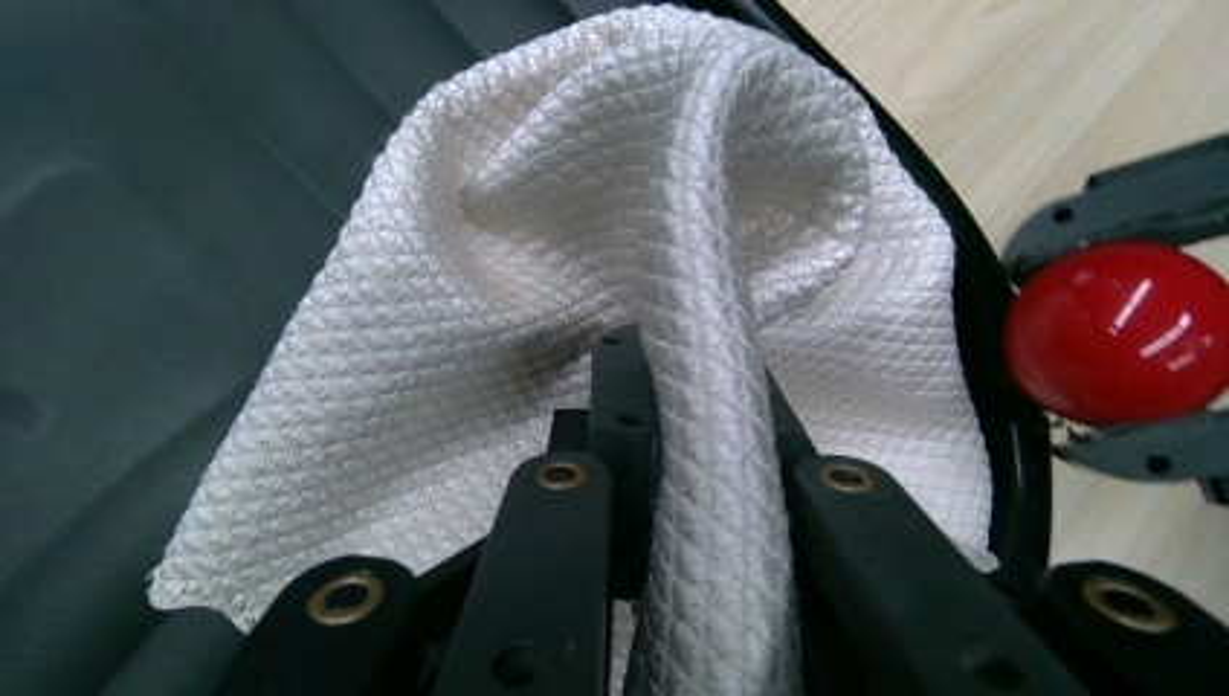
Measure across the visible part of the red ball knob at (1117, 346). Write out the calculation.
Real size ≈ 2.9 cm
Opposite edges: (1117, 245), (1117, 421)
Size in pixels = 421 − 245 = 176 px
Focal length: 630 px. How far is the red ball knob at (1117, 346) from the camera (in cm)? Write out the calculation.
Depth = focal length × real size ÷ size in pixels = 630 × 2.9 ÷ 176 = 10.4 cm
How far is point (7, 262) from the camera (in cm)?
21.7
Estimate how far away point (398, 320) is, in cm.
12.8
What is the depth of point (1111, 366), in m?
0.098
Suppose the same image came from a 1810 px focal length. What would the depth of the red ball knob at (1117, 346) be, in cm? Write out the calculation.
Depth = focal length × real size ÷ size in pixels = 1810 × 2.9 ÷ 176 = 29.8 cm
